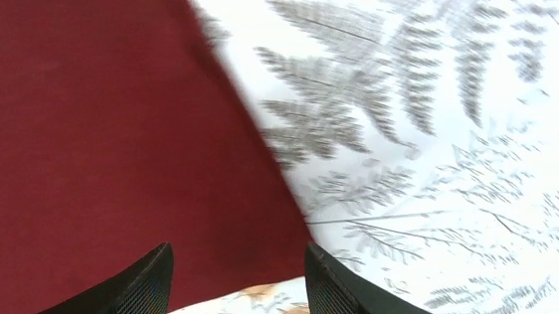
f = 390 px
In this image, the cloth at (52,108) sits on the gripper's left.
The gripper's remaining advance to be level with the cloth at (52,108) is 5 cm.
